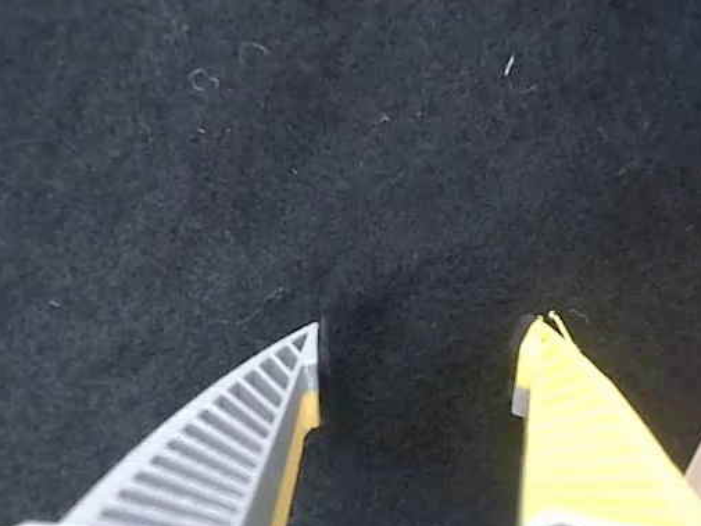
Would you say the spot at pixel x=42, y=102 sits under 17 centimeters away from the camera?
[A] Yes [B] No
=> A
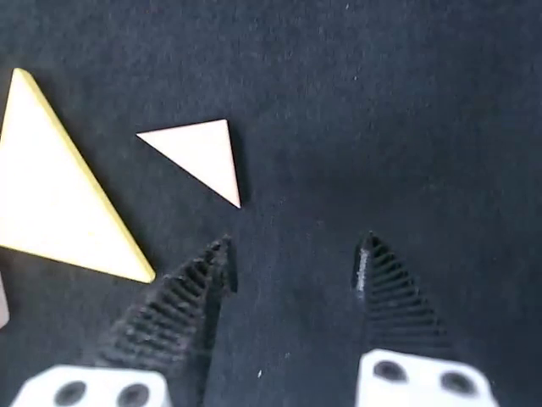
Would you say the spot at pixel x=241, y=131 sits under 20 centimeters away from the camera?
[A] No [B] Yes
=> B
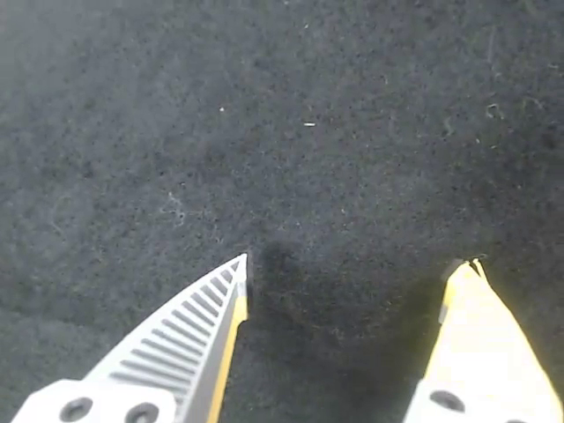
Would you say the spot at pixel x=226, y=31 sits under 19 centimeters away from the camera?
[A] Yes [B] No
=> A
